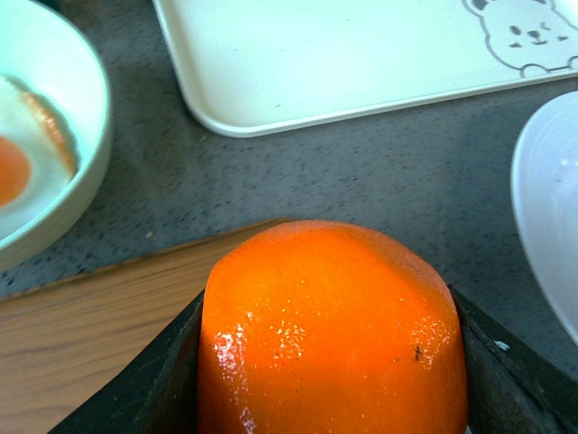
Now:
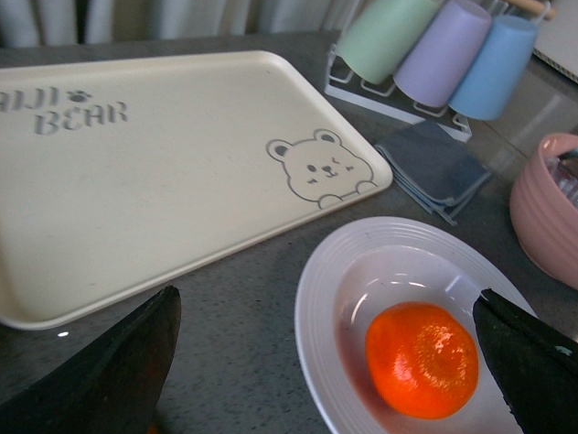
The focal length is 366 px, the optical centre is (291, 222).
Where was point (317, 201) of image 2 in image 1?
[520, 70]
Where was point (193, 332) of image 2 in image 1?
[378, 177]
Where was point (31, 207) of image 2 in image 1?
[215, 18]
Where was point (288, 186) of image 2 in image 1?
[486, 46]
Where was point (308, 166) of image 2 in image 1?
[511, 27]
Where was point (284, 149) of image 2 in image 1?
[484, 3]
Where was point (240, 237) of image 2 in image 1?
[430, 90]
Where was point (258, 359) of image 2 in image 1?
[446, 221]
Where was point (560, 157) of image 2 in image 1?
out of view
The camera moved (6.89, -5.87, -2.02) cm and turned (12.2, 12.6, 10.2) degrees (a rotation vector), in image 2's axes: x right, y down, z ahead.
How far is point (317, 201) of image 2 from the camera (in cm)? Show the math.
In image 1: (520, 70)
Lens distortion: small
Corrected for the turn = (520, 70) rotated by (-12.2, -12.6, -10.2) degrees = (391, 139)
Parallax in x = 391 - 317 = 74 px
Pixels from centre = 391 - 291 = 100 px
Depth = (focal length * move right - pixels from centre * move ahead) / parallax = (366 * 6.89 - 100 * (-2.02)) / 74 = (2521.74 - (-202)) / 74 = 2723.74 / 74 = 36.8 cm
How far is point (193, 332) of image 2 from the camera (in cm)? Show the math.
In image 1: (378, 177)
Lens distortion: small
Corrected for the turn = (378, 177) rotated by (-12.2, -12.6, -10.2) degrees = (294, 248)
Parallax in x = 294 - 193 = 101 px
Pixels from centre = 294 - 291 = 3 px
Depth = (focal length * move right - pixels from centre * move ahead) / parallax = (366 * 6.89 - 3 * (-2.02)) / 101 = (2521.74 - (-6.06)) / 101 = 2527.8 / 101 = 25.0 cm
